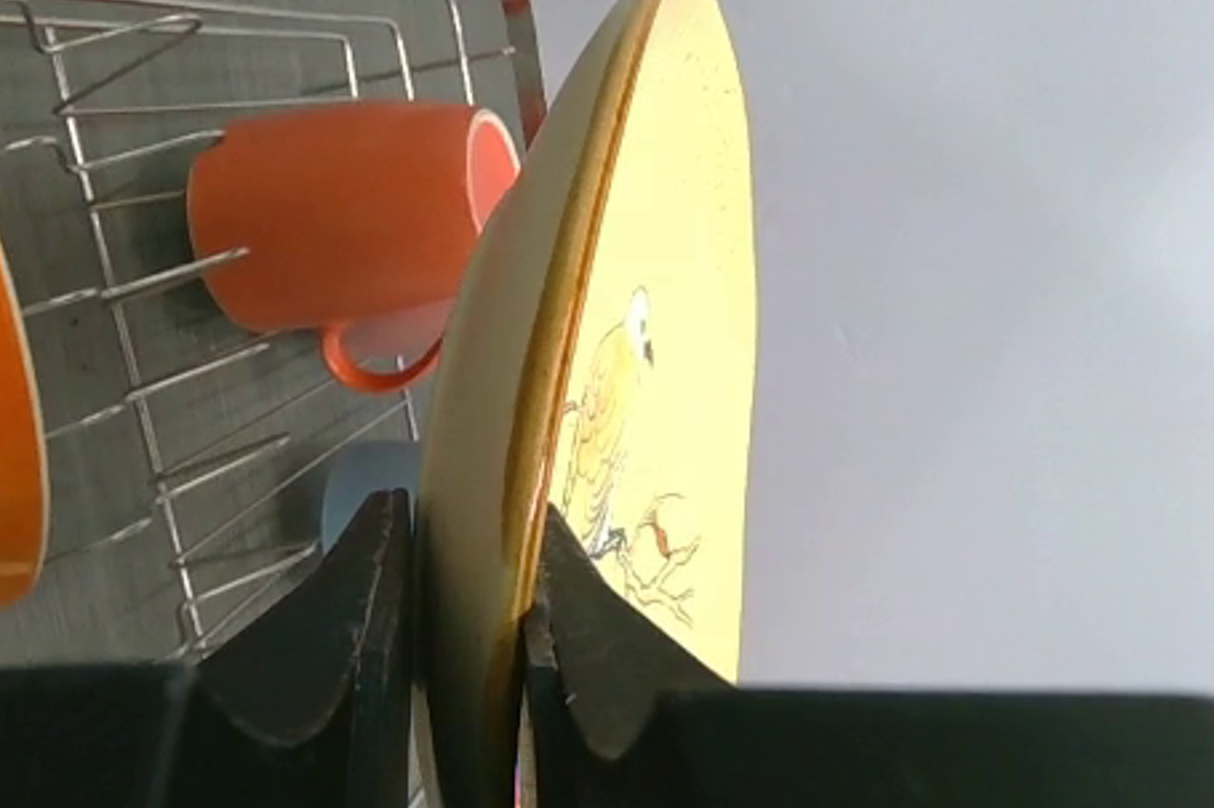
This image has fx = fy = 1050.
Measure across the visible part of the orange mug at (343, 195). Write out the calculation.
Physical size ≈ 9.3 cm
Edges: (285, 328), (386, 101)
Size in pixels = √((386 - 285)² + (328 - 101)²) = 248 px
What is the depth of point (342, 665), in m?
0.080
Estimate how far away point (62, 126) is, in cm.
35.6
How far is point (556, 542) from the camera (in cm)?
11.3
